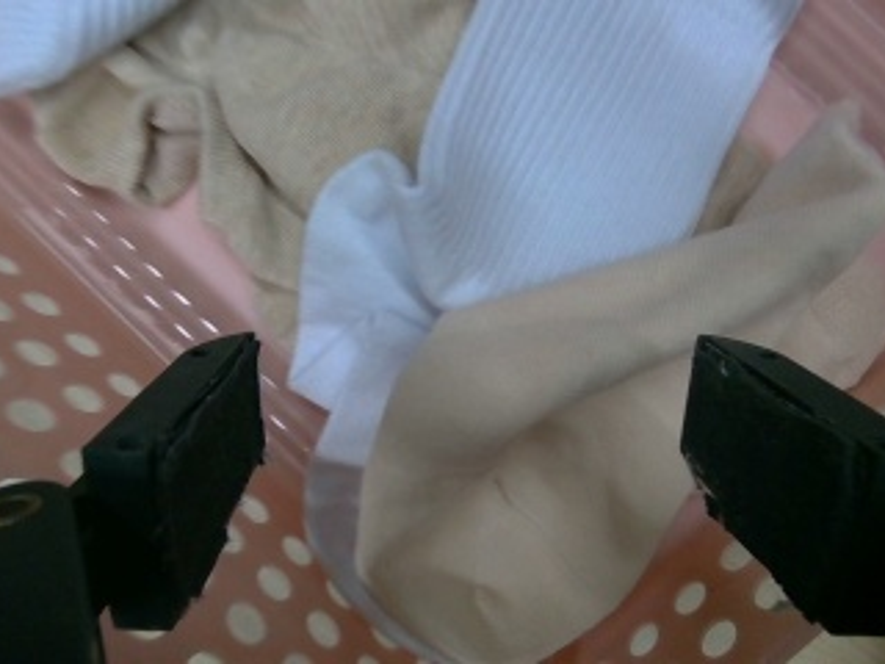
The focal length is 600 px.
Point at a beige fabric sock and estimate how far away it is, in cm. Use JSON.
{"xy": [529, 482], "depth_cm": 14.4}
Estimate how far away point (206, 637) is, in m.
0.11
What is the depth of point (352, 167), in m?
0.13
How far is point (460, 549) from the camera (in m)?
0.15
